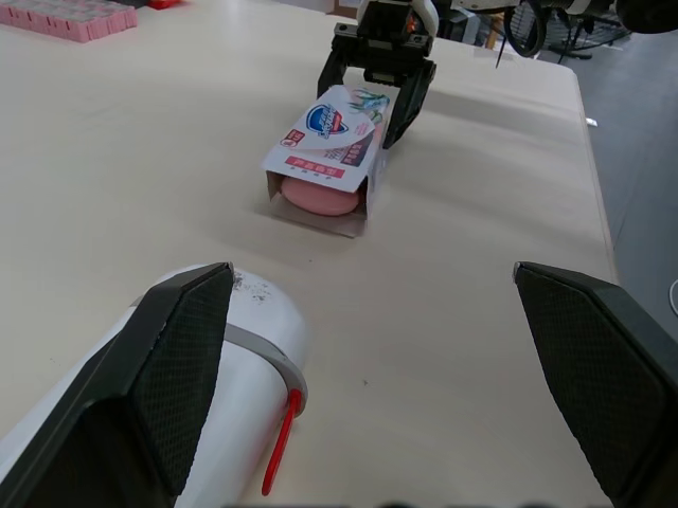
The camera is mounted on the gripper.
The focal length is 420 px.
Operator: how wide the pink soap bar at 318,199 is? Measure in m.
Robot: 0.016 m
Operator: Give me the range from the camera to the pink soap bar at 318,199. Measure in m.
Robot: 0.238 m
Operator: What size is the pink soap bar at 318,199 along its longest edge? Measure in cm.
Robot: 4.5 cm
